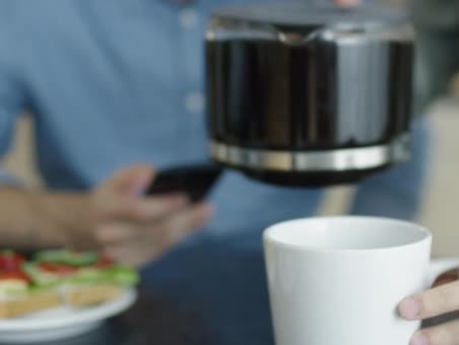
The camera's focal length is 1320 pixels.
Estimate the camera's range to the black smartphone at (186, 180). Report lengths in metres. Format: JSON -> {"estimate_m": 1.32}
